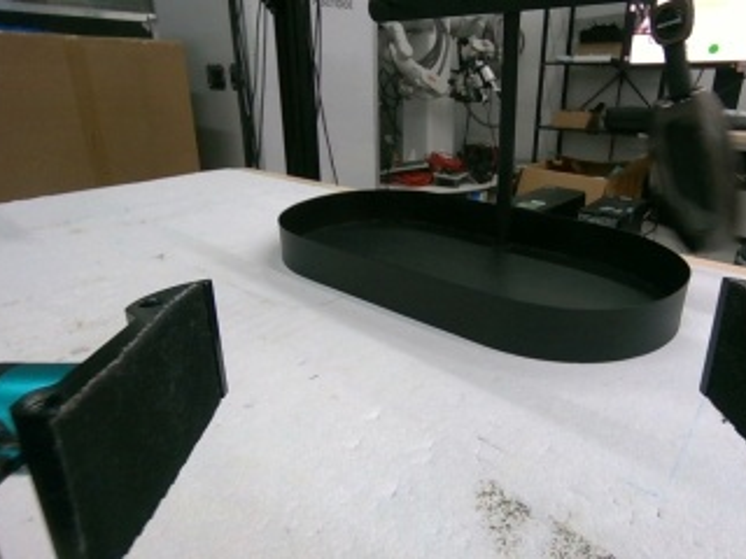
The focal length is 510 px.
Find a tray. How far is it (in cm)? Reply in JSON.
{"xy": [474, 308], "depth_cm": 26.3}
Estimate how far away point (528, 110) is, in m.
3.291
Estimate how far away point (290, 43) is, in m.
1.414
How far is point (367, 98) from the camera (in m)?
2.652
